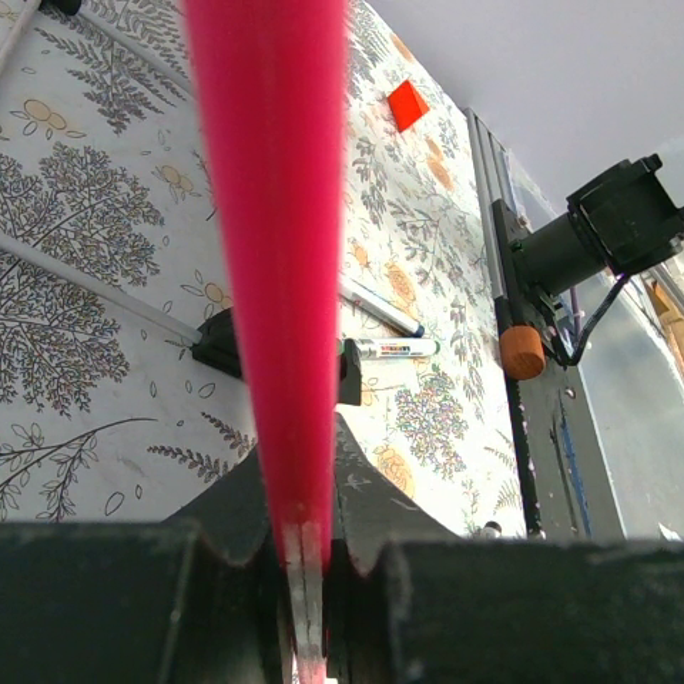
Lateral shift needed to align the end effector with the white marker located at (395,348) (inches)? For the white marker located at (395,348): 1.8 inches right.
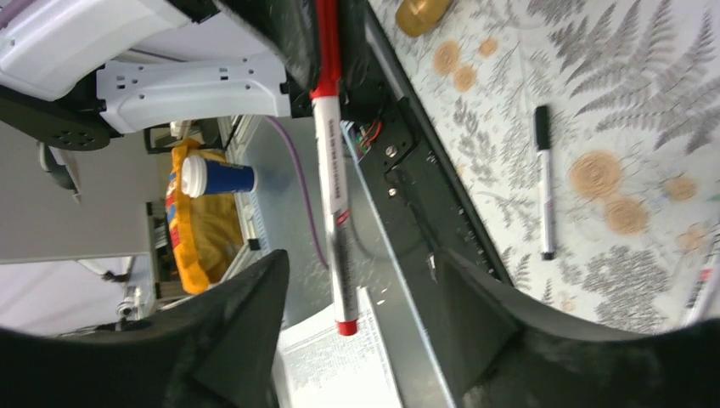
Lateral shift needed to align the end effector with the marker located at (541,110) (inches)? For the marker located at (541,110): 6.4 inches right.
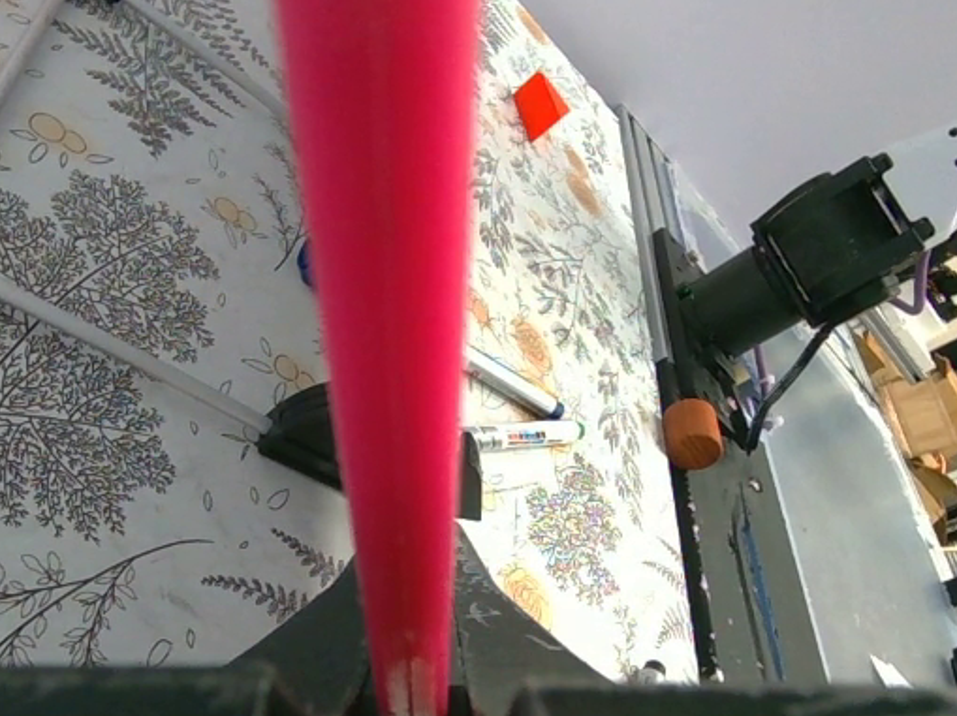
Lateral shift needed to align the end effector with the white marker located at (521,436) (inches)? For the white marker located at (521,436): 1.5 inches right.
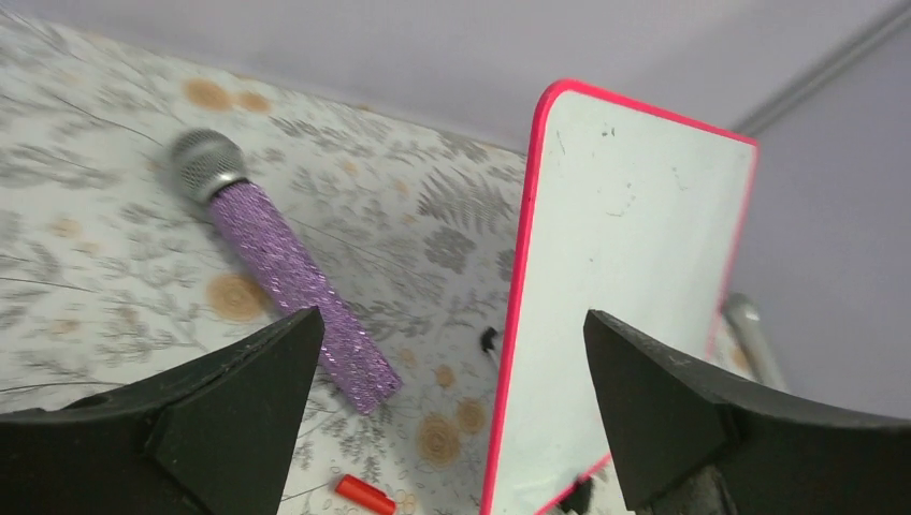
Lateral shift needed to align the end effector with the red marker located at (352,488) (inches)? For the red marker located at (352,488): 2.5 inches left.
